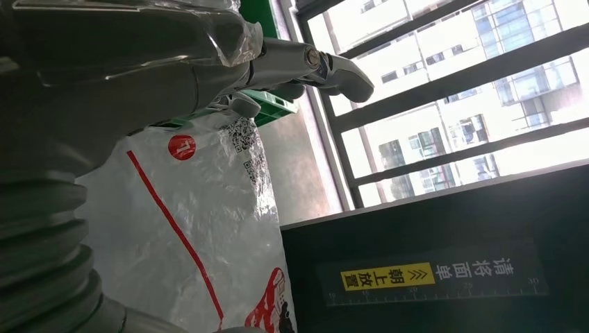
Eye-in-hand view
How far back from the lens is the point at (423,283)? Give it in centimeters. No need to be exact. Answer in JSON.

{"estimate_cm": 30}

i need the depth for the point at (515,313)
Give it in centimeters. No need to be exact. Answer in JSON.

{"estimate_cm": 27}

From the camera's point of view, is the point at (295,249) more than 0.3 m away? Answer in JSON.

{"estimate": true}

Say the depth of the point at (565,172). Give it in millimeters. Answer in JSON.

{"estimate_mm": 242}

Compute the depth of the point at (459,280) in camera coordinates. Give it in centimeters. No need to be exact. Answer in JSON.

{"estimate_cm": 28}

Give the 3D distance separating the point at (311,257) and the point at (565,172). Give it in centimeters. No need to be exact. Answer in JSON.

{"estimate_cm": 26}

